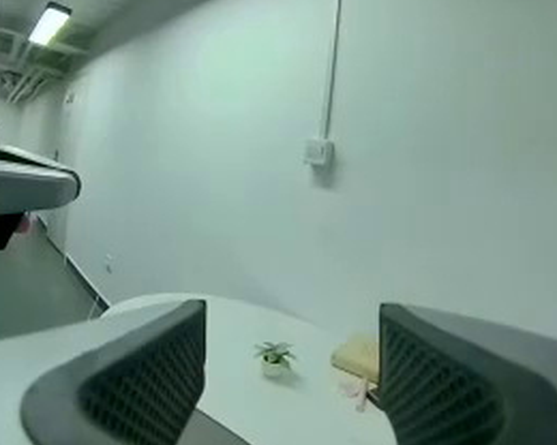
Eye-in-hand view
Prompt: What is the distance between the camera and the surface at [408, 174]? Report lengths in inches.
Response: 35.5

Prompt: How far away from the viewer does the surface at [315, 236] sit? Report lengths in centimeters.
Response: 112.0

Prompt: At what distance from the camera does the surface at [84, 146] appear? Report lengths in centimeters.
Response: 267.5

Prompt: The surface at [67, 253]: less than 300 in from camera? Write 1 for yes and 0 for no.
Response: 1

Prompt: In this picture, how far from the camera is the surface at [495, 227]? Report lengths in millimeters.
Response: 757

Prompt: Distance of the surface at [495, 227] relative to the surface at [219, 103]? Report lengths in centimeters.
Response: 122.3

